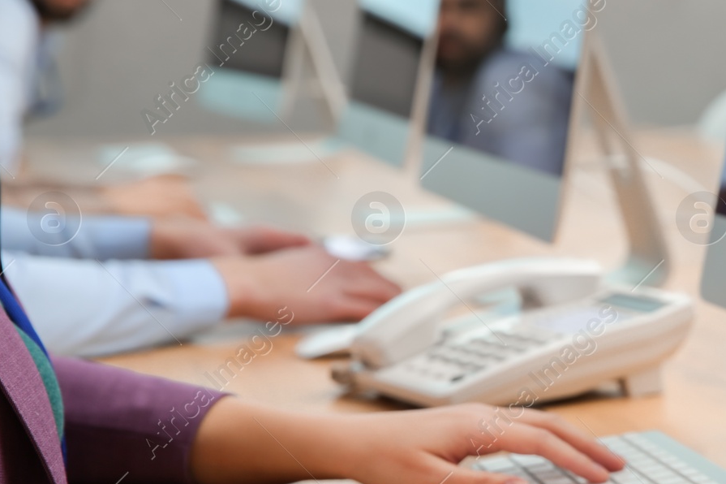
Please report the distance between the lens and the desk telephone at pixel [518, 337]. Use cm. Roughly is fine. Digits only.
97
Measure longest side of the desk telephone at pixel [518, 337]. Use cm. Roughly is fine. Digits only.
23
